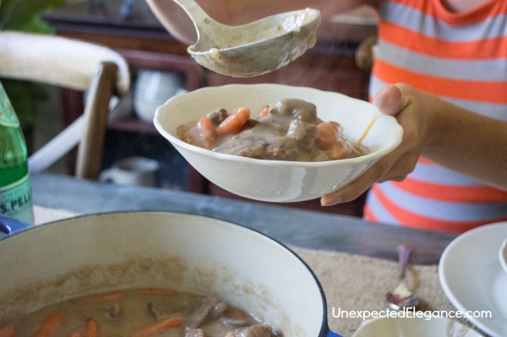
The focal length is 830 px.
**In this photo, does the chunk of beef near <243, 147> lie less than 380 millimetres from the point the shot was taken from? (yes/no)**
no

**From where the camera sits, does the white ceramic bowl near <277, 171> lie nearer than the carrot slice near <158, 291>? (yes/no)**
yes

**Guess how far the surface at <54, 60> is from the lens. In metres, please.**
approx. 1.008 metres

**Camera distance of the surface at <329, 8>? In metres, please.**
approx. 0.931 metres

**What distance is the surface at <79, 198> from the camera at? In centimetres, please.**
approx. 82.2 centimetres

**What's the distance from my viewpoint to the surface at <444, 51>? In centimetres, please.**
approx. 88.3 centimetres

